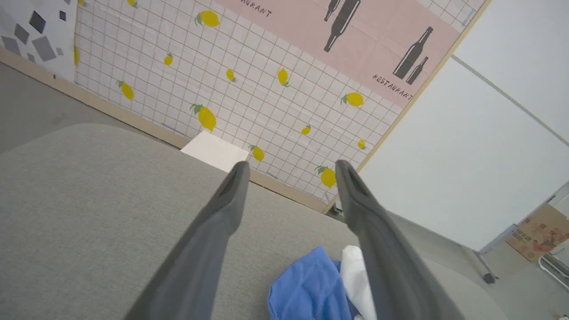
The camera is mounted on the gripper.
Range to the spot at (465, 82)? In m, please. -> Its depth is about 0.937 m.
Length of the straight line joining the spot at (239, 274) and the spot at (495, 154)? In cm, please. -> ~141.6 cm
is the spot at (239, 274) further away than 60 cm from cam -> No.
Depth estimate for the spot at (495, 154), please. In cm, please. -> Its depth is about 108.5 cm.
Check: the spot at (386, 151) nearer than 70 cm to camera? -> No.
